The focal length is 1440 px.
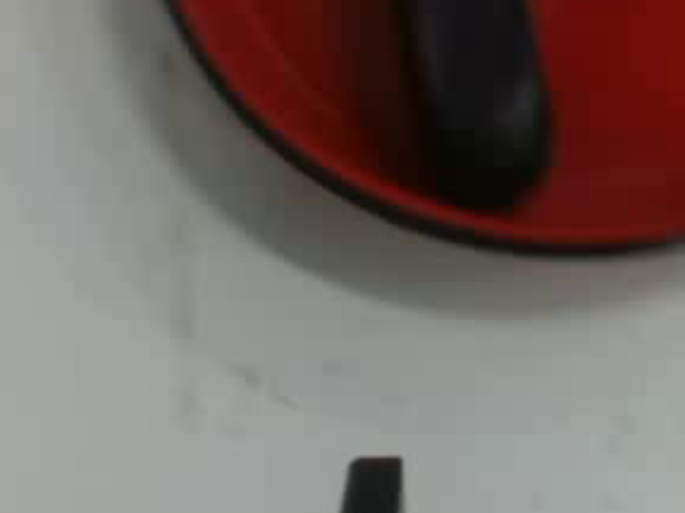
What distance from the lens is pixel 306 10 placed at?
16.09 inches

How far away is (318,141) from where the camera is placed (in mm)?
371

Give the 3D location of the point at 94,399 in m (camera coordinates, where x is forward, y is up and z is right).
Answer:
(0.401, -0.039, -0.067)

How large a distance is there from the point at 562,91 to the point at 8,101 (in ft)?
0.524

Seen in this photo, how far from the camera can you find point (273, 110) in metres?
0.367

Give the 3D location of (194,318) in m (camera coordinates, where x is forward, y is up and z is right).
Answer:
(0.404, -0.017, -0.041)

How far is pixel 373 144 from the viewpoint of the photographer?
0.393m

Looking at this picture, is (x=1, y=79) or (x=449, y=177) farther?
(x=1, y=79)

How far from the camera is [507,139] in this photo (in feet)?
1.169

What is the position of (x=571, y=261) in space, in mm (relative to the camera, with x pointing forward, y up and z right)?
(393, -1, 63)

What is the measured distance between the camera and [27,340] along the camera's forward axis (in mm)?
408

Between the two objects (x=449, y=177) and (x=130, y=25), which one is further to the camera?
(x=130, y=25)

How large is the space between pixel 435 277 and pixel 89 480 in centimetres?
10.7

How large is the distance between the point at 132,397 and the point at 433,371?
82 millimetres

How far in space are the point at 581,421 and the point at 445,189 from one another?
0.074 meters

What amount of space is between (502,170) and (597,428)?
7.7 centimetres

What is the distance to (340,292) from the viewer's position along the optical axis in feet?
1.315

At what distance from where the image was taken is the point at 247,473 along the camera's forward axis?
0.390m

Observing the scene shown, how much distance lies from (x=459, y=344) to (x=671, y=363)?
0.190 ft

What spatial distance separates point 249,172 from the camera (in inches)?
16.29
